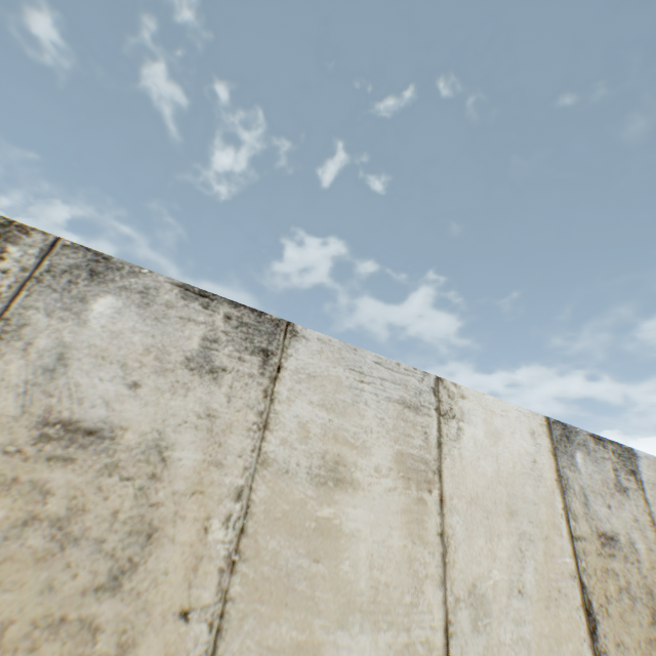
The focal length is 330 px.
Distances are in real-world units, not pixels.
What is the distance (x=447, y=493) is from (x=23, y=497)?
2116mm

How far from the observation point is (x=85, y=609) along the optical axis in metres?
1.18

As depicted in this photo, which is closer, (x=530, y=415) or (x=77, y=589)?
(x=77, y=589)

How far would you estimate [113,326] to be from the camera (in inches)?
62.3

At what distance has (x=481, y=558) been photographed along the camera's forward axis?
2.00 meters

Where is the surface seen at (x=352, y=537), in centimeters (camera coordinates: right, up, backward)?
(13, -109, -170)

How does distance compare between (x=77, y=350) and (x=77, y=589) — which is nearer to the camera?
(x=77, y=589)

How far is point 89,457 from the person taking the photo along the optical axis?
135cm

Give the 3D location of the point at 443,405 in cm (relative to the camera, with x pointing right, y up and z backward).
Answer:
(83, -56, -236)

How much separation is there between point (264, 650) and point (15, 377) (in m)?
1.53

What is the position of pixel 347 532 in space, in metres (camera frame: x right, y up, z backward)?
(0.10, -1.06, -1.70)

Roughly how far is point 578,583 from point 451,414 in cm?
144

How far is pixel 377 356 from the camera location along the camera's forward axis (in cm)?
226

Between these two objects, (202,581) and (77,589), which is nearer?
(77,589)

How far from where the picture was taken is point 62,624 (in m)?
1.14

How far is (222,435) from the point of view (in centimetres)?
162

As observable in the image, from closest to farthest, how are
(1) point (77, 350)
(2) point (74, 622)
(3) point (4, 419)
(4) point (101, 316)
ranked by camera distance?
(2) point (74, 622) < (3) point (4, 419) < (1) point (77, 350) < (4) point (101, 316)

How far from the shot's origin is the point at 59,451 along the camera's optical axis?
1.32 meters

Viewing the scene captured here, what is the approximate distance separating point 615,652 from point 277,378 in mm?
2914

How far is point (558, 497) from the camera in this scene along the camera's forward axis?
252 centimetres

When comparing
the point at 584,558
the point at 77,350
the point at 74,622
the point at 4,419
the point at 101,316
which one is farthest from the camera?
the point at 584,558

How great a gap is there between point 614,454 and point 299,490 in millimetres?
3210

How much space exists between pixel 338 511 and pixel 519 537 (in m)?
1.39
